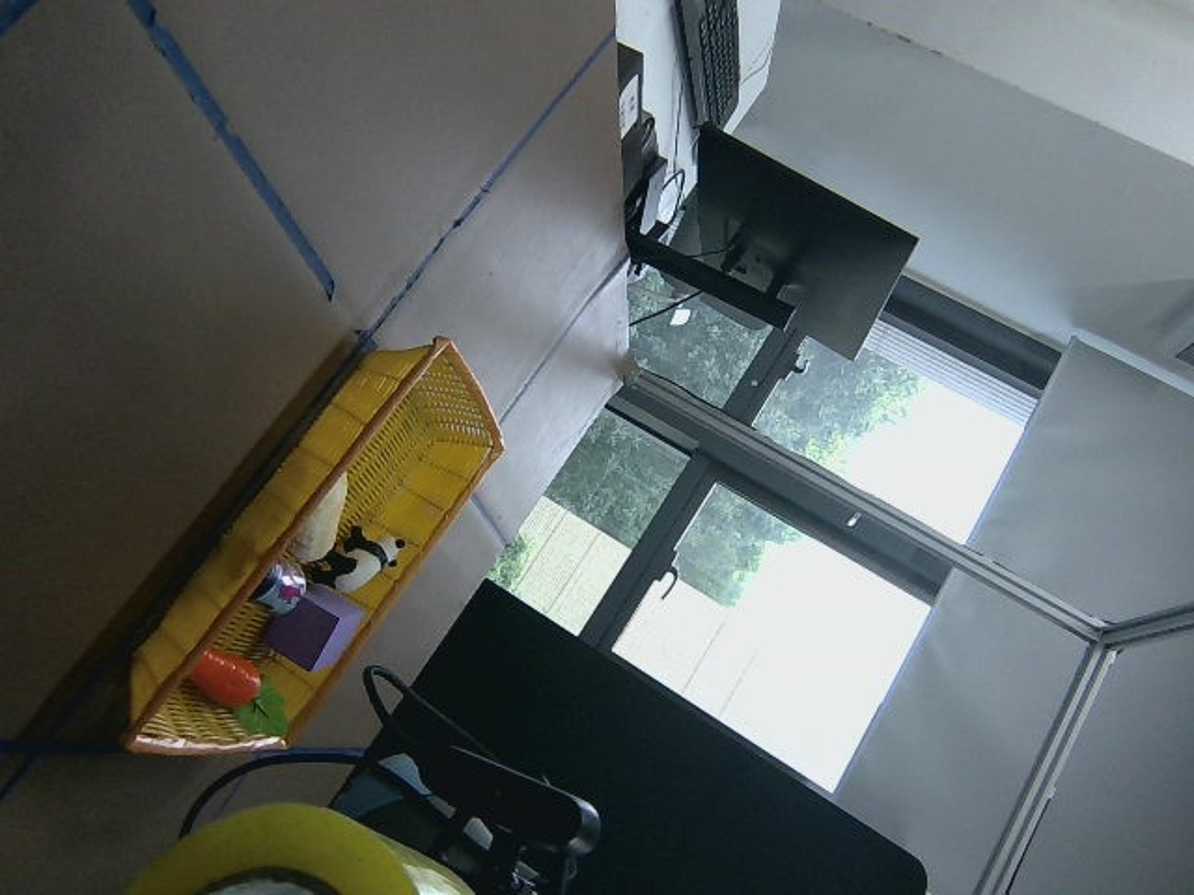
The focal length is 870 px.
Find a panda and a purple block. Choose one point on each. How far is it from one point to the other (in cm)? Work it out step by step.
Panda: at (349, 567), depth ≈ 86.8 cm
Purple block: at (312, 634), depth ≈ 83.6 cm
Gap across the image ≈ 6.6 cm
Depth gap = 86.8 - 83.6 = 3.2 cm
Total distance = sqrt(gap across the image^2 + depth gap^2) = sqrt(6.6^2 + 3.2^2) = 7.3 cm
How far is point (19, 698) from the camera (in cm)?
59.5
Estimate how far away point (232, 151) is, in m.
0.51
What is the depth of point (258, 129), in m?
0.52
